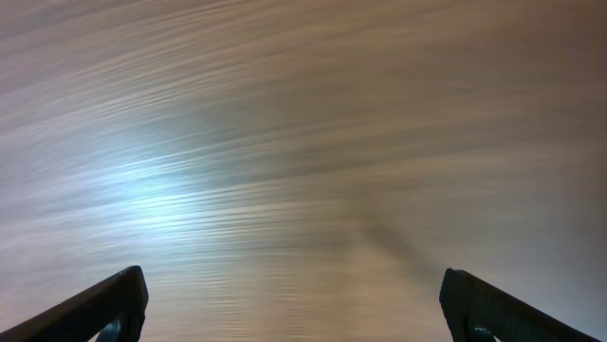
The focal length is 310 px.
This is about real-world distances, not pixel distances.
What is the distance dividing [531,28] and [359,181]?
4.36 inches

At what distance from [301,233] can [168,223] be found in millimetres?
86

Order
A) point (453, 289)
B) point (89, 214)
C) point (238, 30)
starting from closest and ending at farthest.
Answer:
point (453, 289)
point (238, 30)
point (89, 214)

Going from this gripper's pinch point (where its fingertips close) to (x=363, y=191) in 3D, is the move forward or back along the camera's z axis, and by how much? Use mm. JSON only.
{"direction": "forward", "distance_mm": 71}

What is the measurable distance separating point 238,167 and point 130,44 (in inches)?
4.39

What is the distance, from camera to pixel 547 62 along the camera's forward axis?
145 mm

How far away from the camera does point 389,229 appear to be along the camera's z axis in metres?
0.163

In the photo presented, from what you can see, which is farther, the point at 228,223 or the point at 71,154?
the point at 71,154

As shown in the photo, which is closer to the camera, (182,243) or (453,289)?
(453,289)

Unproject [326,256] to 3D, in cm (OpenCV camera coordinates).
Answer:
(1.4, 4.8, 17.1)

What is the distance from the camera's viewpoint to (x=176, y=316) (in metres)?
0.193

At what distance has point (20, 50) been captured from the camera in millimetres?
221

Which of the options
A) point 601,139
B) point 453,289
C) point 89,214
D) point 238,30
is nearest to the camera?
point 453,289

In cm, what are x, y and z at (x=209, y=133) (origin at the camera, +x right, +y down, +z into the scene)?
(-5.6, -2.2, 18.7)

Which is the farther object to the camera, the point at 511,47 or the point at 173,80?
the point at 173,80

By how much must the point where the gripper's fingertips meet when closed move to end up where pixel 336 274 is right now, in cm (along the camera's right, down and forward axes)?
(2.0, 2.2, 7.5)

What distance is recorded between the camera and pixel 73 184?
0.211 metres

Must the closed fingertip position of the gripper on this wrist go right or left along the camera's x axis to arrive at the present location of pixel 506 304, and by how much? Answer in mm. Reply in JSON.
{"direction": "right", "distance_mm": 47}

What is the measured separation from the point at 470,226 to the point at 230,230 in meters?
0.131

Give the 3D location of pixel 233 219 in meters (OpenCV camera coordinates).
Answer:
(-0.040, 0.030, 0.183)

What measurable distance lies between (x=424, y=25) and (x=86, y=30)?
0.711 feet

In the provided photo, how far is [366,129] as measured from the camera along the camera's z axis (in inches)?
6.51

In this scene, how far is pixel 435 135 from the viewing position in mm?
157

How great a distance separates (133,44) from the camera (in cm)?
19.9

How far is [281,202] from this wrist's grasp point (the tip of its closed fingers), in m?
0.084

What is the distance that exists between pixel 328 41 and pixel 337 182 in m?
0.078

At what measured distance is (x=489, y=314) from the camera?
2.87 inches
